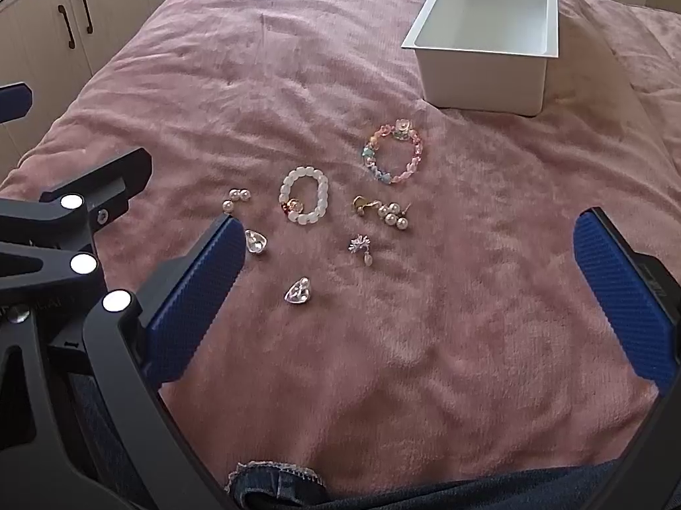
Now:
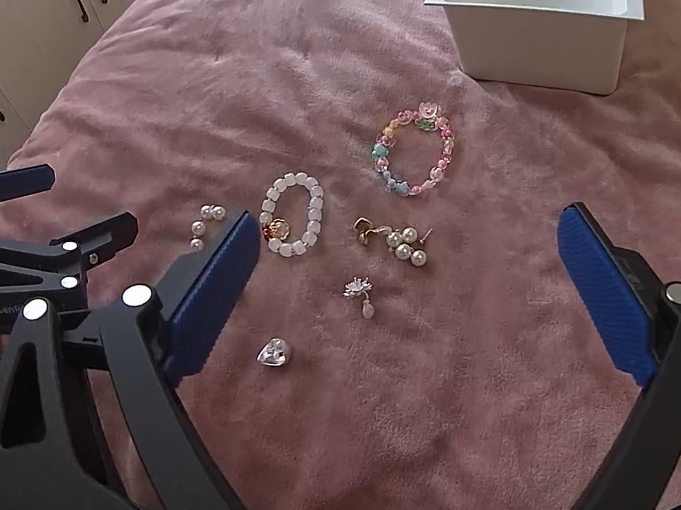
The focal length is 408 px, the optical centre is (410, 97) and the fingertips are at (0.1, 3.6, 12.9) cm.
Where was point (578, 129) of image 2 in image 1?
[513, 139]
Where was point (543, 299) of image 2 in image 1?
[495, 246]
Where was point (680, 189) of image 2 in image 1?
[591, 174]
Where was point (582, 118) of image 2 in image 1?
[516, 131]
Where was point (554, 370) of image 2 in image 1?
[509, 292]
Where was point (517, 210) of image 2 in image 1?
[471, 190]
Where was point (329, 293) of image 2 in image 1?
[337, 249]
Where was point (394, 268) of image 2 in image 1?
[384, 231]
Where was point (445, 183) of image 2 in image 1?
[418, 174]
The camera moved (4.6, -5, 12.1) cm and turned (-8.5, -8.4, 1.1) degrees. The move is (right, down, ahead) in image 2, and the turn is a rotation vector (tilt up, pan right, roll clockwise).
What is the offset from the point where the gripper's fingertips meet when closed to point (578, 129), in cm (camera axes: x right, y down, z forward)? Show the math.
Match in image 1: (513, 139)
Lens distortion: small
With the camera's turn undone = (513, 139) rotated by (8.5, 8.4, -1.1) degrees = (579, 76)
Parallax in y = 76 - 129 = -53 px
Pixels from centre = 76 - 97 = -21 px
Depth = (focal length × move down - pixels from centre × move ahead) / parallax = (408 × (-5) - (-21) × 12.1) / (-53) = (-2040 - (-254.1)) / (-53) = -1785.9 / (-53) = 33.7 cm
Right of the camera ≈ 14.9 cm
Down from the camera ≈ 2.8 cm
From the fingertips = (right, down, depth) - fingertips = (14.9, 2.8, 33.7) - (0.1, 3.6, 12.9) = (14.8, -0.8, 20.8) cm
Would closing now pinch that exact spot? no
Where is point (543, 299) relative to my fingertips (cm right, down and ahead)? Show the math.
Match in image 1: (495, 246)
Lens distortion: too large to triangulate
Depth by eye ≈ 23.8 cm
Right of the camera ≈ 8.9 cm
Down from the camera ≈ 13.6 cm
From the fingertips = (right, down, depth) - fingertips = (8.9, 13.6, 23.8) - (0.1, 3.6, 12.9) = (8.8, 10.0, 10.9) cm
Would closing now pinch that exact spot? no
